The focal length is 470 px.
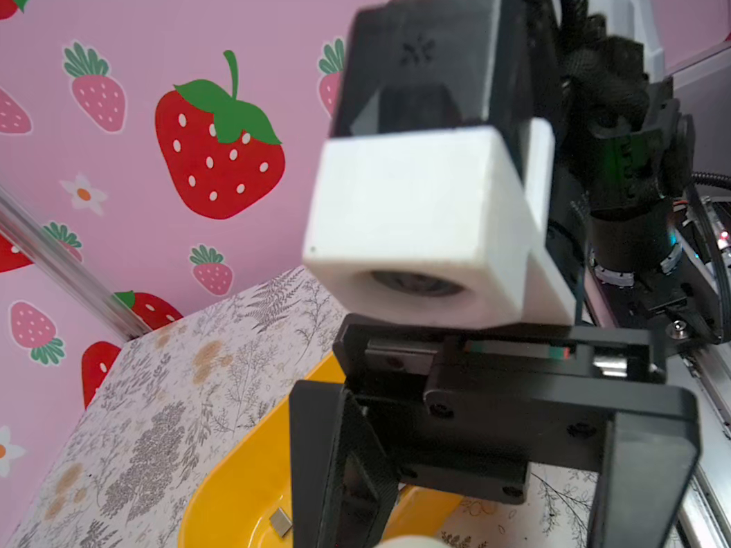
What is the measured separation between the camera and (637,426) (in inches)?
4.02

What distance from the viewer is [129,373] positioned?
74.6 centimetres

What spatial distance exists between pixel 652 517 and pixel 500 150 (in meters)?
0.085

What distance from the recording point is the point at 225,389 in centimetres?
57.8

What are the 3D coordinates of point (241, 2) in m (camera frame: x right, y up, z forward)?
(-0.137, 0.284, 0.602)

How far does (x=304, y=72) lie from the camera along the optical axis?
635mm

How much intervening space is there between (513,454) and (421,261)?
103 millimetres

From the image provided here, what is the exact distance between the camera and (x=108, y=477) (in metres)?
0.567

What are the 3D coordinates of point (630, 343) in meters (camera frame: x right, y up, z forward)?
(0.073, -0.018, 0.119)

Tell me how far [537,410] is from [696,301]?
0.285m

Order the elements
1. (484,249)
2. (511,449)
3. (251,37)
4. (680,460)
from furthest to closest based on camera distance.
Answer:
(251,37) > (511,449) > (680,460) > (484,249)

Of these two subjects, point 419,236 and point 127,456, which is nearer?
point 419,236

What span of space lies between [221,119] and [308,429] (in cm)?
61.2

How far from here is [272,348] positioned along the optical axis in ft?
1.936

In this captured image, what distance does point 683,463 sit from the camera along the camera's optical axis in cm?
9.5

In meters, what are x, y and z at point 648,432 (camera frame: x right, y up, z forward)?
(0.068, -0.035, 0.100)

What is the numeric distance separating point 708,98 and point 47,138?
83.7 centimetres

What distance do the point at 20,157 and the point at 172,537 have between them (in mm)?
569

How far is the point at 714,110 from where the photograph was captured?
491 millimetres

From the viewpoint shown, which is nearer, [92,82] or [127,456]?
[127,456]

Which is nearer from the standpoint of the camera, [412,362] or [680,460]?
[680,460]

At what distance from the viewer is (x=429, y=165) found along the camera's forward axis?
71 mm

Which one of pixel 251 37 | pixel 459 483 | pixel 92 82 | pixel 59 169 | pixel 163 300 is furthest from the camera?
pixel 163 300
